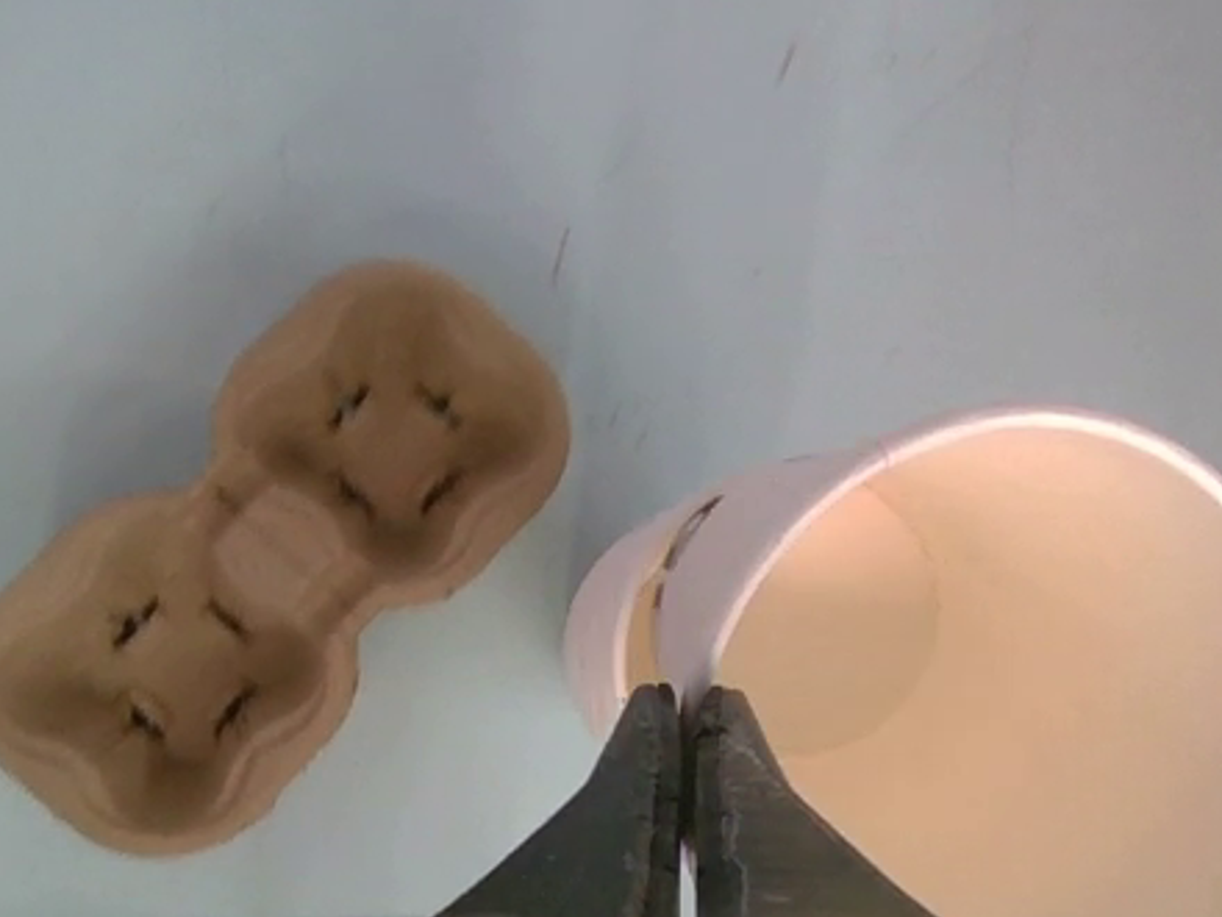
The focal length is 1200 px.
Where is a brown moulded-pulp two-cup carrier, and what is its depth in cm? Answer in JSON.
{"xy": [165, 646], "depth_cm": 42.1}
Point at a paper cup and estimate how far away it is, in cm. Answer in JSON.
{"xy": [990, 598], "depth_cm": 20.8}
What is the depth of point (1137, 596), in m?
0.181
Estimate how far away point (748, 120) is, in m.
0.529
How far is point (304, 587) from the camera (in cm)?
39.5
